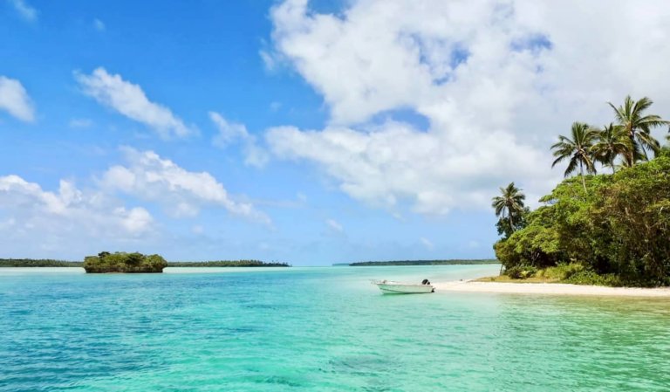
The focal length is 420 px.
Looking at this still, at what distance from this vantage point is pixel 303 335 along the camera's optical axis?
67.1 feet

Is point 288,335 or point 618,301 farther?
point 618,301

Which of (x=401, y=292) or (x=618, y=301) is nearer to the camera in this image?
(x=618, y=301)

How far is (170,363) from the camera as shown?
15.1 metres

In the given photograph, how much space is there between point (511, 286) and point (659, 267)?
1285cm

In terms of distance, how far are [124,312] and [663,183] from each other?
134ft

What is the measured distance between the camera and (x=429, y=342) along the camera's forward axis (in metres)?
17.4

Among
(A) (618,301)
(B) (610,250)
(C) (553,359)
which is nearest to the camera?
(C) (553,359)

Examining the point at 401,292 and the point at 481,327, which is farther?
the point at 401,292

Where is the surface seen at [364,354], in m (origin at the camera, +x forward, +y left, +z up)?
(15.65, -1.10, -5.96)

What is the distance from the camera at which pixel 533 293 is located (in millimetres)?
36719

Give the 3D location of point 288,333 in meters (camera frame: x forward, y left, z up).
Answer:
(21.11, 2.36, -6.98)

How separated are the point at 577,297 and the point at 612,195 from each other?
8.34 metres

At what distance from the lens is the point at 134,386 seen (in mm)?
12492

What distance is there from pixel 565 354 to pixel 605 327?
639 cm

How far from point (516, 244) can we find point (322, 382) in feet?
144

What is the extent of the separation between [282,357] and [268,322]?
394 inches

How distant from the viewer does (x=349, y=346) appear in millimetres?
17344

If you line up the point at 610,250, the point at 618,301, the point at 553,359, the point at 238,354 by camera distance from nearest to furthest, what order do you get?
the point at 553,359, the point at 238,354, the point at 618,301, the point at 610,250

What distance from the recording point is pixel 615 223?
33.1m

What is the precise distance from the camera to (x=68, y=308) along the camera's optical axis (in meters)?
33.9

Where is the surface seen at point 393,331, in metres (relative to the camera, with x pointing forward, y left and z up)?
(20.53, -2.86, -6.66)

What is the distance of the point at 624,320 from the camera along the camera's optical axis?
68.4ft
